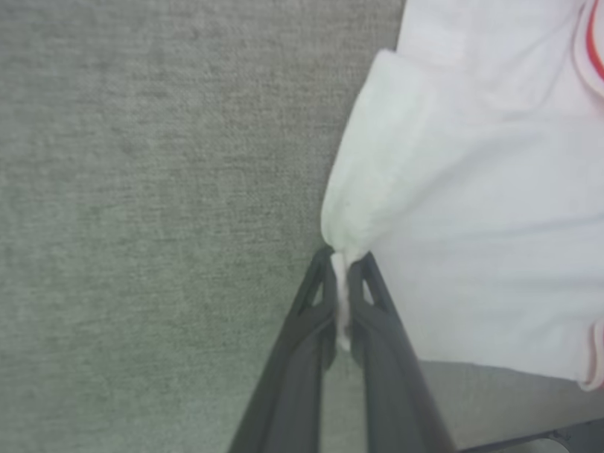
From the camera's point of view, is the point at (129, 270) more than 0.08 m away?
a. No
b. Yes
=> b
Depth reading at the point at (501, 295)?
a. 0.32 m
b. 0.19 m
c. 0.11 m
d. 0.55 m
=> c
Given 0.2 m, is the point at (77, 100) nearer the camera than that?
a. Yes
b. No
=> a
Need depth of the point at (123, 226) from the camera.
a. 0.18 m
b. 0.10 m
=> b
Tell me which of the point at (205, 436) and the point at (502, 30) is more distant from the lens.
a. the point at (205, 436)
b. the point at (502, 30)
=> a
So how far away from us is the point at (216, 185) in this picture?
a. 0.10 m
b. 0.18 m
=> a
